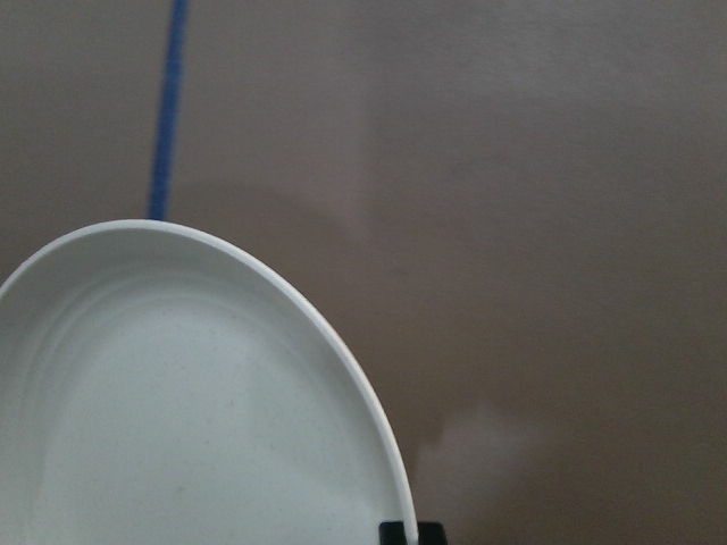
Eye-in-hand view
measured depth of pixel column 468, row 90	22 cm.
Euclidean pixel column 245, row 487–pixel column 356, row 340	7 cm.
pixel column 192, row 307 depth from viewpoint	20 cm.
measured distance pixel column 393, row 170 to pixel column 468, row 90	4 cm.
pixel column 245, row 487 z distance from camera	19 cm.
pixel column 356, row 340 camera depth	22 cm.
